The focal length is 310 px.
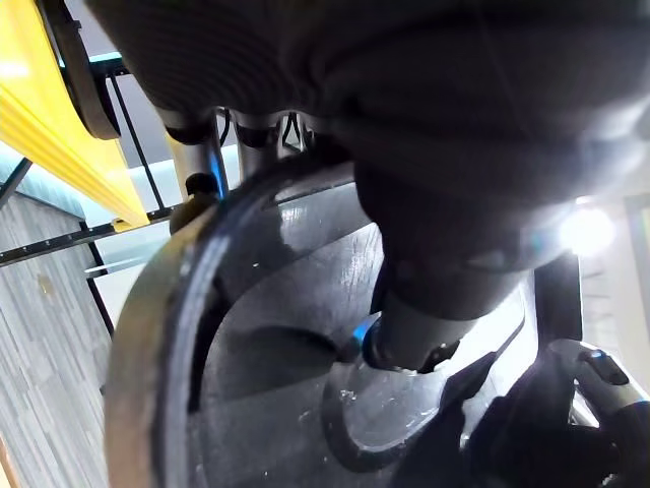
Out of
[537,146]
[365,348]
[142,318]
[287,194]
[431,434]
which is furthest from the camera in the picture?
[431,434]

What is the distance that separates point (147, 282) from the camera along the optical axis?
0.075 metres

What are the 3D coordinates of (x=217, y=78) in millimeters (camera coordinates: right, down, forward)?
(-25, -39, 67)

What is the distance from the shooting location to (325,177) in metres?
0.089

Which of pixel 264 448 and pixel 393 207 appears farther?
pixel 264 448

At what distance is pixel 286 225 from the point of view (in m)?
0.097

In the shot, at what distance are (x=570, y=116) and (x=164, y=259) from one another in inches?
3.37

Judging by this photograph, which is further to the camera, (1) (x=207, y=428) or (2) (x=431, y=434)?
(2) (x=431, y=434)

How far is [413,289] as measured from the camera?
78 mm

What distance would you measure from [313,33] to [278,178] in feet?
0.127

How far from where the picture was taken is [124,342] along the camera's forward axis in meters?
0.070

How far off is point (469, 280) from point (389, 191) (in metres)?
0.028

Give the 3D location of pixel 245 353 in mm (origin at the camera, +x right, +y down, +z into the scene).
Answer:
(-32, 37, 114)

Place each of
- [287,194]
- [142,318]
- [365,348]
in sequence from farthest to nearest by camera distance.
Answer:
[365,348], [287,194], [142,318]

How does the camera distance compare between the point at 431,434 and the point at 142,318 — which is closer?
the point at 142,318

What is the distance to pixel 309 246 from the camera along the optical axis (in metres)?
0.104

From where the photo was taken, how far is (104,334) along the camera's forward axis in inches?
73.65

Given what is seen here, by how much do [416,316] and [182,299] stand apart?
60mm

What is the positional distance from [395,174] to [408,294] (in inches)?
1.36

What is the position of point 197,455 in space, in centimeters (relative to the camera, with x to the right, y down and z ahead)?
(-3.4, 5.1, 7.7)

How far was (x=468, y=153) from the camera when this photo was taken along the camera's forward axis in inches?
2.02

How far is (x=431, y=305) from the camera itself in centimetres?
8.0
